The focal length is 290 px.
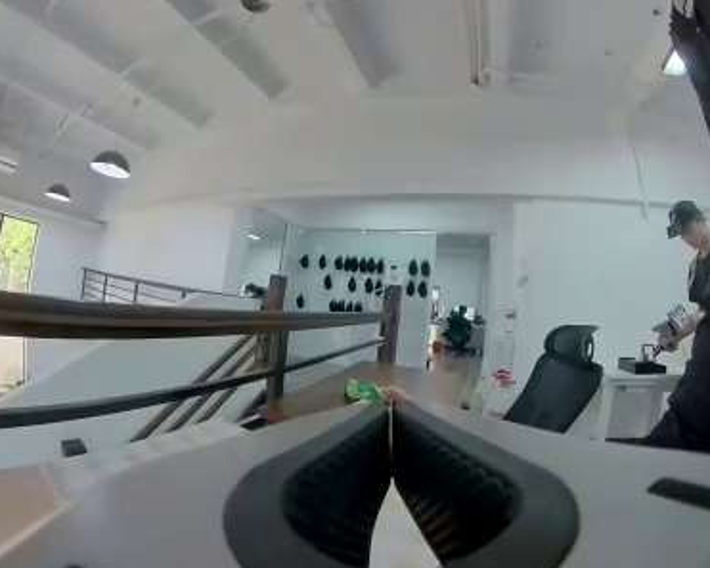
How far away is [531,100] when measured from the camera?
2.222m

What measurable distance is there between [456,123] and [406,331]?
3068mm

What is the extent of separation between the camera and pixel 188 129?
13.568ft

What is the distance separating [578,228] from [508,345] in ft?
5.132

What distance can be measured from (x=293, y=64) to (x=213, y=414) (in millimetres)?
3806

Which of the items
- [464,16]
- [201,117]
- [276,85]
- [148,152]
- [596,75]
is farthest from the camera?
[148,152]

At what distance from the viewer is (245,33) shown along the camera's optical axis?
7.995 ft

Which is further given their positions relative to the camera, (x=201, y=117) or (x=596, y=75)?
(x=201, y=117)

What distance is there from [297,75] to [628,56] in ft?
11.824

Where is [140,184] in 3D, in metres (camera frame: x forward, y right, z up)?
(4.646, -4.032, 1.768)

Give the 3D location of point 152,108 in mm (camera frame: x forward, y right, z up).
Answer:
(3576, -3194, 2618)

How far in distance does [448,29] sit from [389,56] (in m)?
0.715

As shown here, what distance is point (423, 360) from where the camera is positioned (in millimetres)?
4333

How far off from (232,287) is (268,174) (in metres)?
1.707

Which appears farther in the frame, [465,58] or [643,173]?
[465,58]

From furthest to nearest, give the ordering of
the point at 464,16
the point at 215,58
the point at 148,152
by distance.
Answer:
the point at 148,152
the point at 215,58
the point at 464,16

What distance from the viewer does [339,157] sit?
2.992 metres

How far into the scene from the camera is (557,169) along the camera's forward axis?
6.872 feet

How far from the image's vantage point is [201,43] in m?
2.499

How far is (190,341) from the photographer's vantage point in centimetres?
233.6

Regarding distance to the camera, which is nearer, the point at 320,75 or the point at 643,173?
the point at 643,173

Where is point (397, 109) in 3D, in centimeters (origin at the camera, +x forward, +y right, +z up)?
(278.1, 42.4, 188.1)

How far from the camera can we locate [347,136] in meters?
2.984
